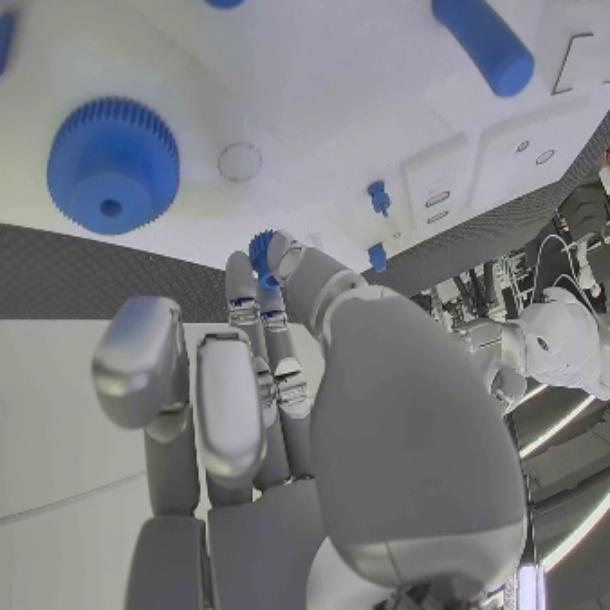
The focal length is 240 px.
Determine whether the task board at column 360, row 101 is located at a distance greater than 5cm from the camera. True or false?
True
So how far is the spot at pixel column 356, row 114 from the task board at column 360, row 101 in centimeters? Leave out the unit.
0.7
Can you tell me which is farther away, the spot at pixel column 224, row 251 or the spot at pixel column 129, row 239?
spot at pixel column 224, row 251
